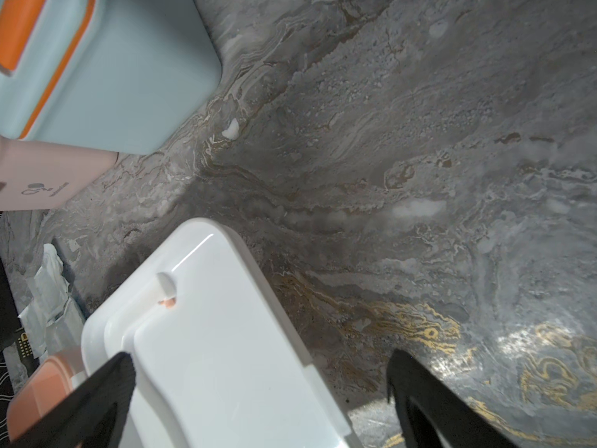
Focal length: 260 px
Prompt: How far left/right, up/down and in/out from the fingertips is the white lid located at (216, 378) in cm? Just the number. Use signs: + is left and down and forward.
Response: (3.6, 9.0, 5.6)

